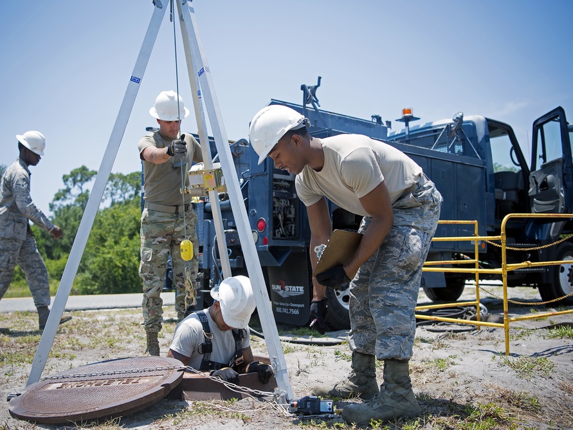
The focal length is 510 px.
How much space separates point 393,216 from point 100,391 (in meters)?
1.95

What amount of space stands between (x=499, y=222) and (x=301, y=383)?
6015 mm

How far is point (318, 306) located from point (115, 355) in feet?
8.52

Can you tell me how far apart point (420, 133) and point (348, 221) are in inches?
129

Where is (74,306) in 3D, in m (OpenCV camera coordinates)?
(-3.99, 1.73, 9.57)

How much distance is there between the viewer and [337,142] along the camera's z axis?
2.91 metres

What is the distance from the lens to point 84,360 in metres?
4.58

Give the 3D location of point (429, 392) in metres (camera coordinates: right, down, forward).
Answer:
(0.94, 1.17, 3.39)

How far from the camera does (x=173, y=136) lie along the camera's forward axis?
15.1 ft

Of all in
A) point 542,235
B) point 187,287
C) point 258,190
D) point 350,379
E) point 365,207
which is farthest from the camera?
point 542,235

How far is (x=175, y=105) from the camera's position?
14.5 ft

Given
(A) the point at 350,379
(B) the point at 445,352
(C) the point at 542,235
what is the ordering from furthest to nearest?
(C) the point at 542,235
(B) the point at 445,352
(A) the point at 350,379

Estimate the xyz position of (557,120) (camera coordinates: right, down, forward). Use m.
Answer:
(4.39, -1.53, 8.42)

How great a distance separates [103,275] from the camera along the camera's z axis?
64.7 feet

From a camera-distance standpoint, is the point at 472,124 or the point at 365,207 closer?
the point at 365,207

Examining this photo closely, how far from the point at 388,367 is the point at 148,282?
2.35m

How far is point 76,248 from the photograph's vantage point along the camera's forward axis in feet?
10.6

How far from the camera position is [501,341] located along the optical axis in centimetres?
543

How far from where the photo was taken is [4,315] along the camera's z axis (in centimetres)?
792

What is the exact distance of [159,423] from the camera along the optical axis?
9.11 ft

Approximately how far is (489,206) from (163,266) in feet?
19.2

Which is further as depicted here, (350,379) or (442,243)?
(442,243)

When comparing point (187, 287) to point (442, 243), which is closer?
point (187, 287)
